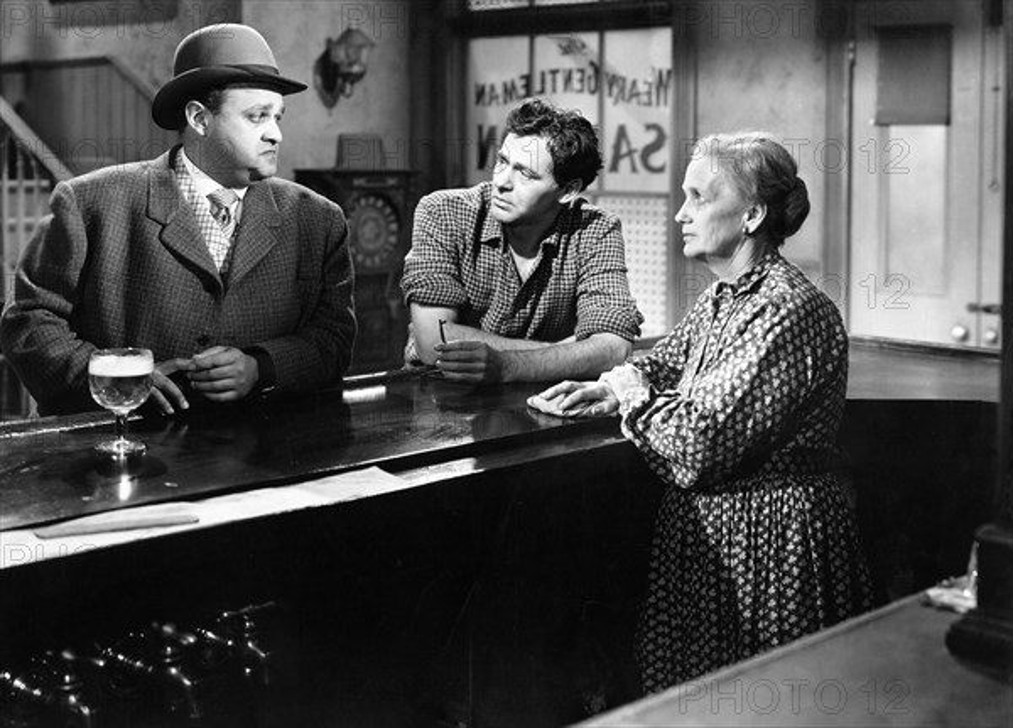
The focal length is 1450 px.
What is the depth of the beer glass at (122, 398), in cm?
270.1
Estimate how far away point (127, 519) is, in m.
2.271
